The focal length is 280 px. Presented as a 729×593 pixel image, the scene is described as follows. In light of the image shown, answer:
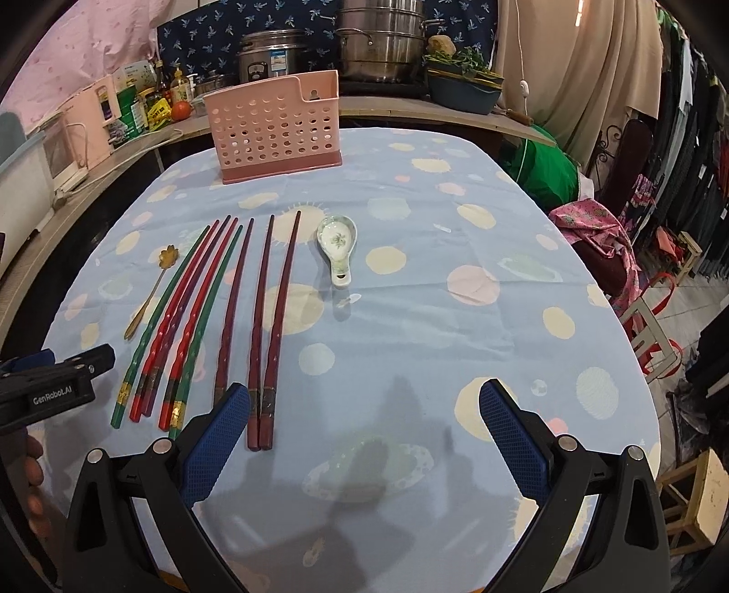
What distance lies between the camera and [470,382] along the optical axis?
17.4cm

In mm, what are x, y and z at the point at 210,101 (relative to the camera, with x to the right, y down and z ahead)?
(-206, -271, 256)

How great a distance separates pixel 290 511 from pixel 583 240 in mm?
1069

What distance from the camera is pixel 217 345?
0.623 feet

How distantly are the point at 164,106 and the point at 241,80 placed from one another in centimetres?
31.3

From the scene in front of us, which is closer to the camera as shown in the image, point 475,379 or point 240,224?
point 475,379

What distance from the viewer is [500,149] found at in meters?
0.770

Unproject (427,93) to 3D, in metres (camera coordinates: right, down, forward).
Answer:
(0.188, -0.655, 0.674)

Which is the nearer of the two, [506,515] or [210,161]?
[506,515]

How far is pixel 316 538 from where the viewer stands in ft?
0.375

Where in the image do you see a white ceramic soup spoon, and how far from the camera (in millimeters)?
[338, 245], 256 millimeters

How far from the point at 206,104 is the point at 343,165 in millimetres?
224

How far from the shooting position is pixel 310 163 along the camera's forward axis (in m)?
0.363

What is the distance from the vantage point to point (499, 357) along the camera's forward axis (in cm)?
18.6

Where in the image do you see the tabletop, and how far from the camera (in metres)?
[433, 319], 0.207 metres

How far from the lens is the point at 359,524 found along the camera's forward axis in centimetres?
12.1

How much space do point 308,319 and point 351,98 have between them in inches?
28.95

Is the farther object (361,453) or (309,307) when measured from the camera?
(309,307)

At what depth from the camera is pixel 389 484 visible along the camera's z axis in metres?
0.136
